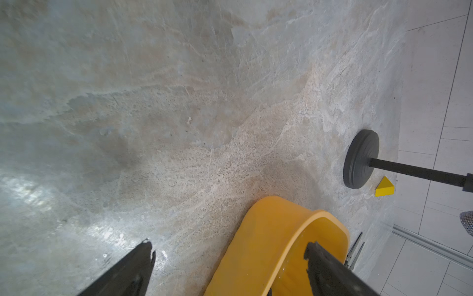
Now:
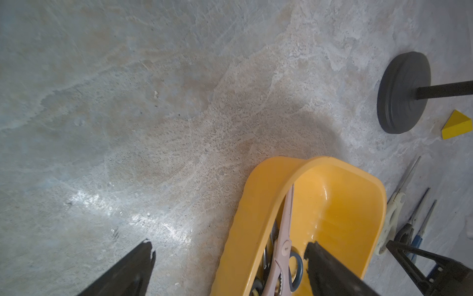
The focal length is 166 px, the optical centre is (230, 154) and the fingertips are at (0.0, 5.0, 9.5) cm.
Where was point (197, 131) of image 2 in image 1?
[216, 161]
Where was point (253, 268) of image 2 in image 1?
out of view
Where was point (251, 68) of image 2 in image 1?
[270, 116]
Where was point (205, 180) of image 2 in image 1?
[211, 209]
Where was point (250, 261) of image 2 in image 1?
out of view
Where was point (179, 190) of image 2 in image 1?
[185, 216]
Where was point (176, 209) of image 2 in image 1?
[177, 236]
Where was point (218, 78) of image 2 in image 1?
[244, 118]
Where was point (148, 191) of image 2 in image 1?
[155, 215]
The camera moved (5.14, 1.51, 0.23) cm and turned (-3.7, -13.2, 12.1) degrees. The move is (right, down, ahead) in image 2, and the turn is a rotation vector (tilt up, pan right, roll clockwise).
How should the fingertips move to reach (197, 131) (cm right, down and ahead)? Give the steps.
Same point in image 1: (216, 161)
Lens distortion: small
With the camera's turn undone = (216, 161) rotated by (3.7, 13.2, -12.1) degrees = (255, 149)
Disparity in x = 255 - 197 = 58 px
Pixels from centre = 255 - 230 = 25 px
Depth = (focal length * move right - pixels from centre * move ahead) / disparity = (166 * 5.14 - 25 * 0.23) / 58 = (853.24 - 5.75) / 58 = 847.49 / 58 = 14.6 cm
Right of the camera = (x - centre x) * depth / focal length = (197 - 230) * 14.6 / 166 = -2.9 cm
Down from the camera = (y - centre y) * depth / focal length = (131 - 154) * 14.6 / 166 = -2.0 cm
Offset = (right, down, depth) - fingertips = (-2.9, -2.0, 14.6) - (0.0, 5.0, 9.5) = (-2.9, -7.0, 5.1) cm
Would closing now pinch that exact spot? no
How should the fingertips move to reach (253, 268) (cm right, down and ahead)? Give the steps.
Same point in image 1: out of view, so can't triangulate
Depth ~ 12.3 cm
Right of the camera ~ 1.7 cm
Down from the camera ~ 7.9 cm
Offset = (right, down, depth) - fingertips = (1.7, 7.9, 12.3) - (0.0, 5.0, 9.5) = (1.7, 2.9, 2.8) cm
Would closing now pinch that exact spot? no
